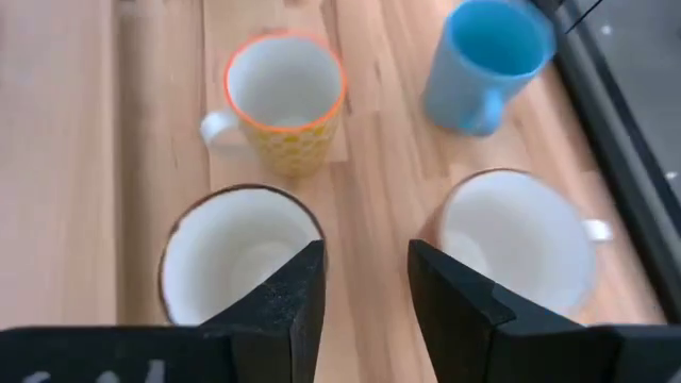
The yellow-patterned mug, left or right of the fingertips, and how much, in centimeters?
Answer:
5.7 cm left.
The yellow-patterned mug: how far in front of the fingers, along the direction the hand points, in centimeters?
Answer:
20.0 cm.
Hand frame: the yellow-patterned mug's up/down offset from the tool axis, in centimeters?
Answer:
4.2 cm up.
